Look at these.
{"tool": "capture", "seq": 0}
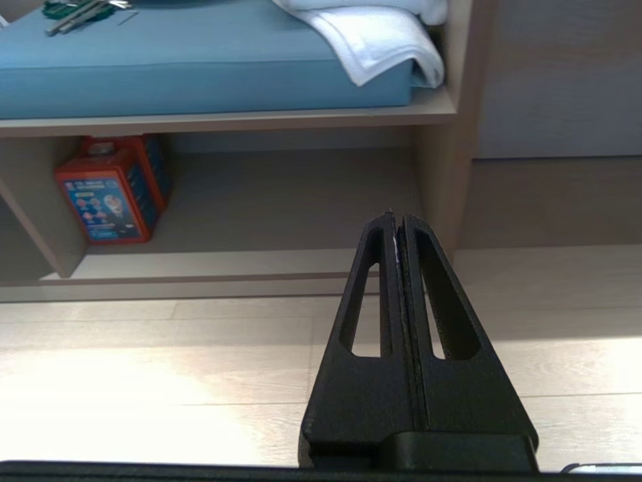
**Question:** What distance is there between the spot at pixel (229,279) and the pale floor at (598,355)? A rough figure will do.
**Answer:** 758 millimeters

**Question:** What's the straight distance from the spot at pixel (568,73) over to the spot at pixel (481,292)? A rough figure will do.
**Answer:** 664 millimeters

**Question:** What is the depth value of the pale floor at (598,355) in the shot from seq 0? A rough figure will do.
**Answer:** 796 millimeters

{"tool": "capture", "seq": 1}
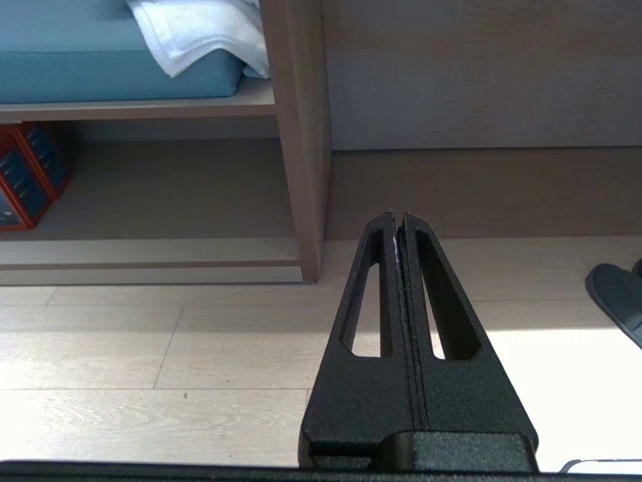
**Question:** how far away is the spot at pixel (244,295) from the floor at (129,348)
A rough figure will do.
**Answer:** 246 millimeters

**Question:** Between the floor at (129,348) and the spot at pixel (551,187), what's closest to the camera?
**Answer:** The floor at (129,348)

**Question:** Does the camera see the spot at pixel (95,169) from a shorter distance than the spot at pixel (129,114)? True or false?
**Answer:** False

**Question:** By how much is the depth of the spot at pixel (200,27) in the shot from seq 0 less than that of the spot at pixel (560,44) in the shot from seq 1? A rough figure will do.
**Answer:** 330 millimeters

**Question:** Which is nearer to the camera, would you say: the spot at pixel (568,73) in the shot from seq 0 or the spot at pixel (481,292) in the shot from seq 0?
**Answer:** The spot at pixel (481,292) in the shot from seq 0

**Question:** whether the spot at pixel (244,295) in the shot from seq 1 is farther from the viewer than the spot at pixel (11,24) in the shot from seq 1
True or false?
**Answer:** True

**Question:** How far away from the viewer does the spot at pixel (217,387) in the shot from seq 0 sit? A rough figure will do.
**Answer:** 828 millimeters

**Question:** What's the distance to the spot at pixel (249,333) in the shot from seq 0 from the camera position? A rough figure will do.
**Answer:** 911 millimeters

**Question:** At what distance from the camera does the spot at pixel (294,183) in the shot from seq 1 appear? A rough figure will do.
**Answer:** 790 millimeters

